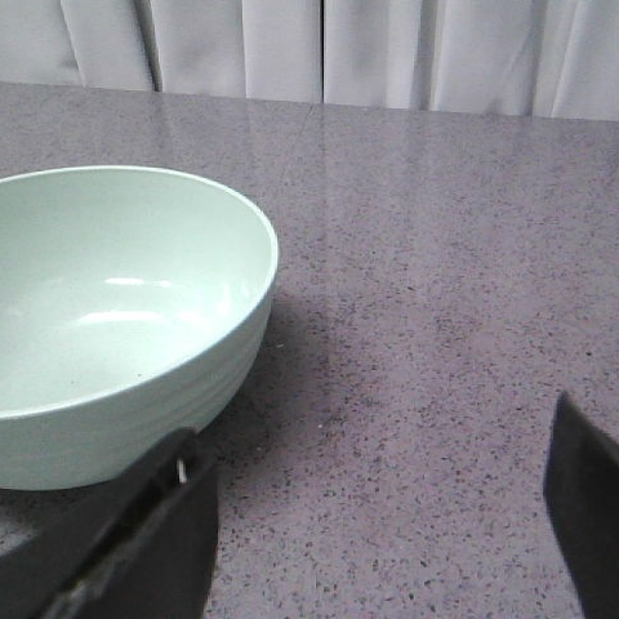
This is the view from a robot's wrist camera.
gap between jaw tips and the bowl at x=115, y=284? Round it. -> 32 centimetres.
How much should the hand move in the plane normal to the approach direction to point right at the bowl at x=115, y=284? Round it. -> 16 centimetres to the left, 6 centimetres down.
